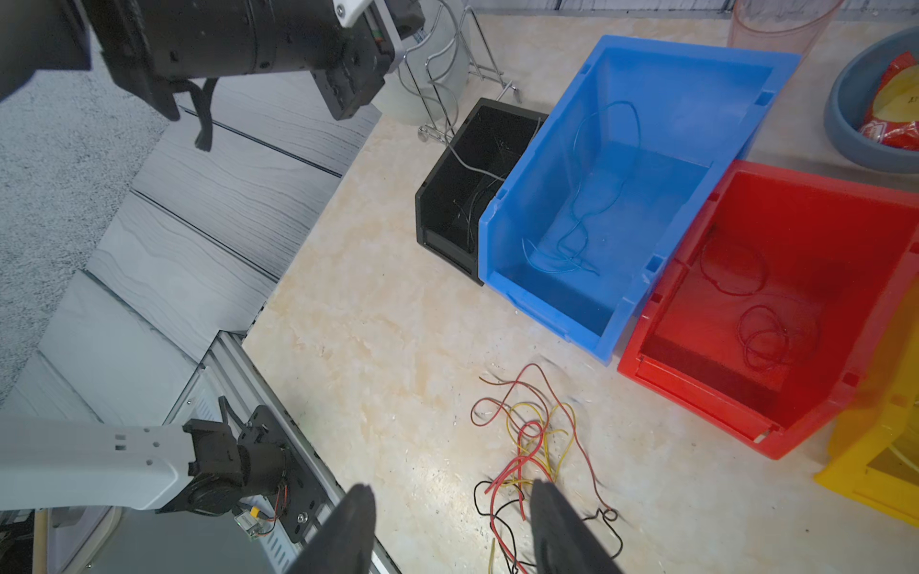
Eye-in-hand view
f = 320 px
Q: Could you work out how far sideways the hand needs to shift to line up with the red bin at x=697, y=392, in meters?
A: For the red bin at x=697, y=392: 0.193 m right.
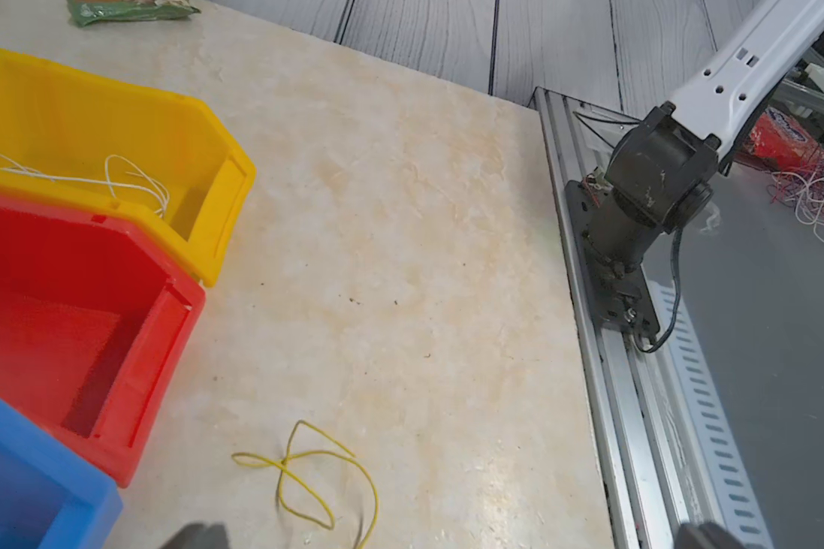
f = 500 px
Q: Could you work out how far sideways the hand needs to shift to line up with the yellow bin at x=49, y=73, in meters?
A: For the yellow bin at x=49, y=73: 0.266 m left.
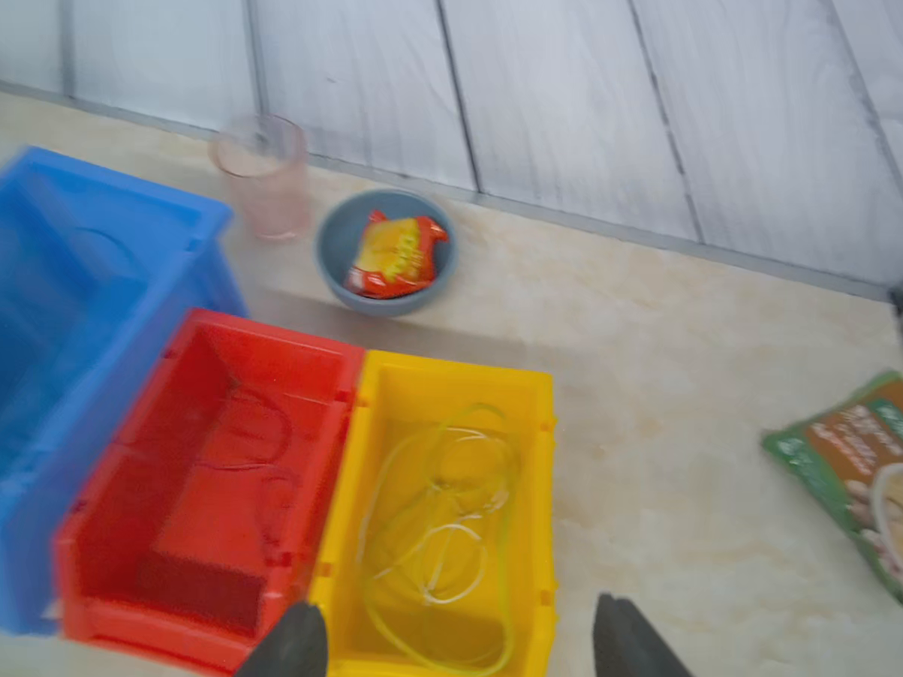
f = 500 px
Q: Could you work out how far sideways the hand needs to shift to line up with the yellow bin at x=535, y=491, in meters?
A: For the yellow bin at x=535, y=491: 0.039 m right.
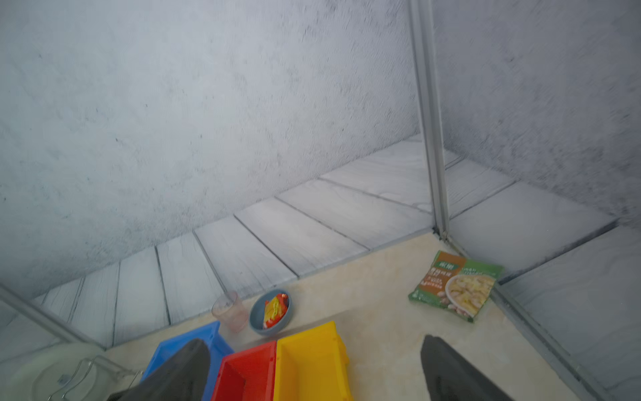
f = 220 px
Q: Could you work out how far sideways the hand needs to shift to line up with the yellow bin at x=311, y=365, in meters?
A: For the yellow bin at x=311, y=365: 0.011 m left.
